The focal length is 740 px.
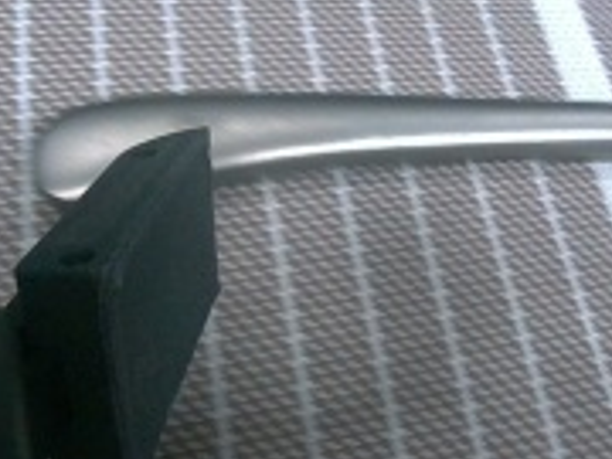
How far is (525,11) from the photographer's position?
15.1 cm

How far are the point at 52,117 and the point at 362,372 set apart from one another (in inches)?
2.62

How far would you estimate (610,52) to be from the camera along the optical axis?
0.15 metres

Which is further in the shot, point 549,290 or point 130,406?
point 549,290

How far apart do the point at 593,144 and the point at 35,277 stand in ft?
0.36

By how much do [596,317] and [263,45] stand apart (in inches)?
3.09

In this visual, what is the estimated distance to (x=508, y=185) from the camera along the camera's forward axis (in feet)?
0.44

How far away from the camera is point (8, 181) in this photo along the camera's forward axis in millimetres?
122

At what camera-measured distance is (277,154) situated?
0.426 feet

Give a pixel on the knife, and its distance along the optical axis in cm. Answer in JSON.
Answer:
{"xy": [538, 141], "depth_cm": 13.9}

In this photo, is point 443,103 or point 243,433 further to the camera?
point 443,103

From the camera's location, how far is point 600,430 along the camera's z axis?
0.12m

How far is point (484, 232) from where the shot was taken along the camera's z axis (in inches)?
5.15

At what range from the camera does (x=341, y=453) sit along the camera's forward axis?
4.49 inches

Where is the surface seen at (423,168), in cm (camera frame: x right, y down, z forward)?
(2.2, -1.1, 13.4)

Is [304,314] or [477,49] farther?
[477,49]

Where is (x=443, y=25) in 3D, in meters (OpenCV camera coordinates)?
(0.028, -0.042, 0.146)

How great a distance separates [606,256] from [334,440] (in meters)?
0.06
